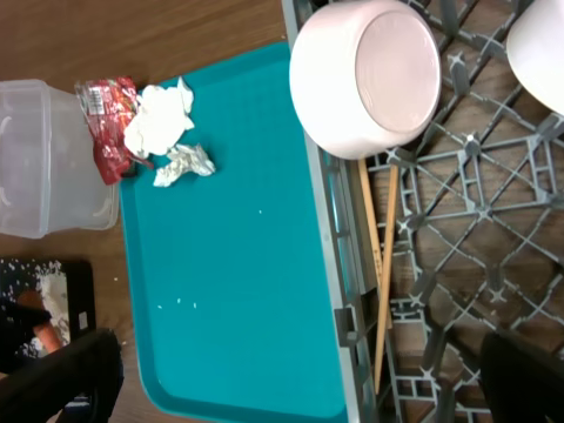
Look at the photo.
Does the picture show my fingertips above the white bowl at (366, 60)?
No.

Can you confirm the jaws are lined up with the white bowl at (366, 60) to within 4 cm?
No

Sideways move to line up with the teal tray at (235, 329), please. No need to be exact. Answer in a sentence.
To line the gripper up with the teal tray, it needs to move 8 cm to the left.

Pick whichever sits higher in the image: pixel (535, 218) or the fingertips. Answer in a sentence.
In the image, pixel (535, 218) appears higher than the fingertips.

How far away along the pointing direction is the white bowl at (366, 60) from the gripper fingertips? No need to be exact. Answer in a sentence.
The approach depth from the fingertips to the white bowl at (366, 60) is about 19 cm.

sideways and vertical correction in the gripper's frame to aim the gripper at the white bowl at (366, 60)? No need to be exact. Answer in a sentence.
To center the white bowl at (366, 60) on the tool axis, the gripper moves 4 cm to the right and 6 cm up.

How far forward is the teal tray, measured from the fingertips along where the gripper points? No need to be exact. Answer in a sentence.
The fingertips would come level with the teal tray after a forward move of 27 cm.

